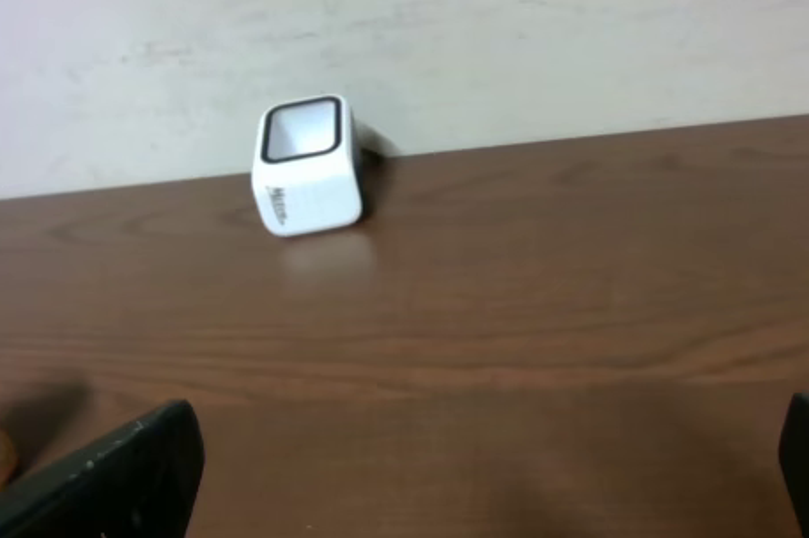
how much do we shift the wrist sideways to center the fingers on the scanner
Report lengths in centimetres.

left: 14.9

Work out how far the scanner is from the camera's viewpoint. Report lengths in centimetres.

47.6

